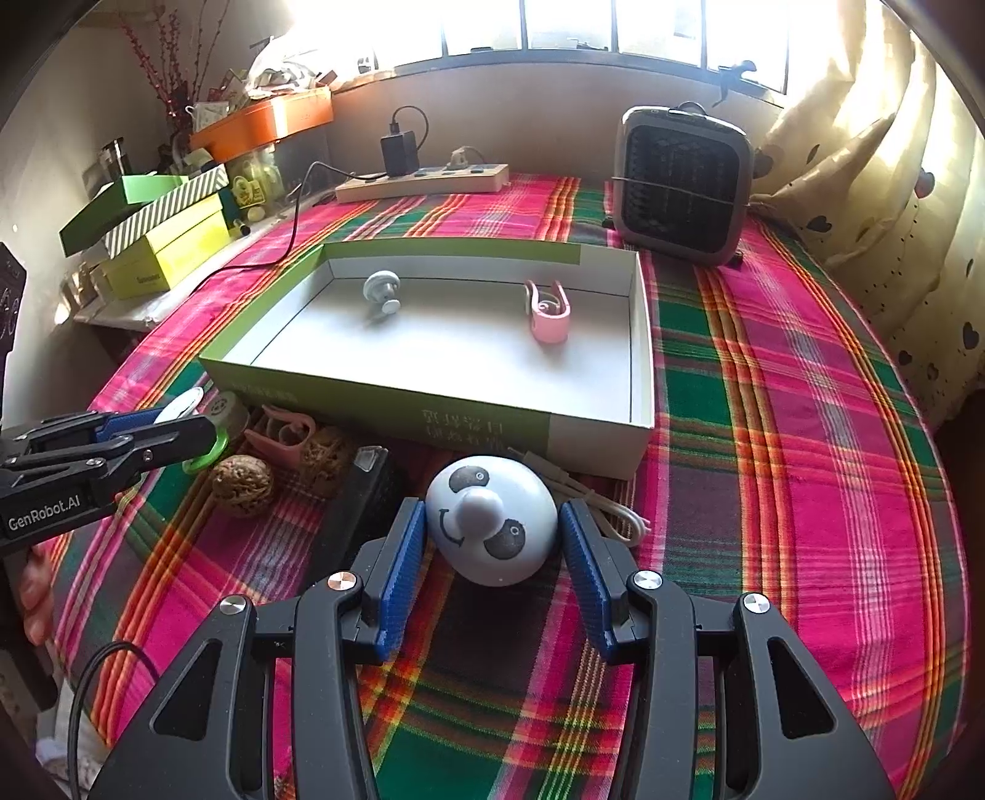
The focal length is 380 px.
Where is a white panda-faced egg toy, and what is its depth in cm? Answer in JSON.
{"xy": [490, 527], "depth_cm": 10.6}
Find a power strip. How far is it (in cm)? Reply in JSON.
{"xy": [425, 179], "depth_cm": 43.5}
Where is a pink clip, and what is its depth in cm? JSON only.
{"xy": [284, 434], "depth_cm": 16.5}
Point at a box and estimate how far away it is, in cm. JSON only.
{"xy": [591, 431], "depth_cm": 13.4}
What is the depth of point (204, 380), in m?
0.222
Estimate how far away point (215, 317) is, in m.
0.285
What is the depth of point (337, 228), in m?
0.393
